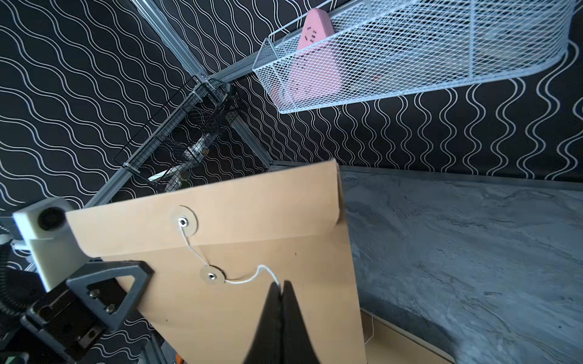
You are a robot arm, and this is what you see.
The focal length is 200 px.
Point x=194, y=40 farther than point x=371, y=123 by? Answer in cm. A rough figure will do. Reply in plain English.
Along the optical axis, point x=194, y=40 is offset behind point x=371, y=123 by 10 cm.
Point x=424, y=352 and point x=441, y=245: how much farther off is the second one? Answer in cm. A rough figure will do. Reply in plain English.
Taking point x=424, y=352 as the reference, point x=441, y=245 is farther away by 8 cm.
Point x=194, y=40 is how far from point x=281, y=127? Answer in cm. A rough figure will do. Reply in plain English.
Point x=281, y=127 and point x=194, y=40 sit about 37 cm from each other.
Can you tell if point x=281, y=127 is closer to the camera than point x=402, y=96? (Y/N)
N.
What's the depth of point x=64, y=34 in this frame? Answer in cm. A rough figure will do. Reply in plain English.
In this image, the depth of point x=64, y=34 is roughly 49 cm.
